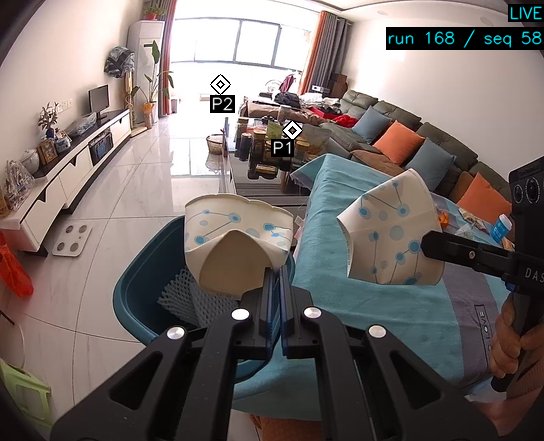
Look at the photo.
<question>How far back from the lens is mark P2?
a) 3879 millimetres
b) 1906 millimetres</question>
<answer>a</answer>
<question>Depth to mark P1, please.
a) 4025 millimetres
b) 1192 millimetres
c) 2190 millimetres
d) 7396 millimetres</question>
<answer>b</answer>
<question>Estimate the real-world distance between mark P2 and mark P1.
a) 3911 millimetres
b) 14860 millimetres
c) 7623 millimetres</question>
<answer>a</answer>
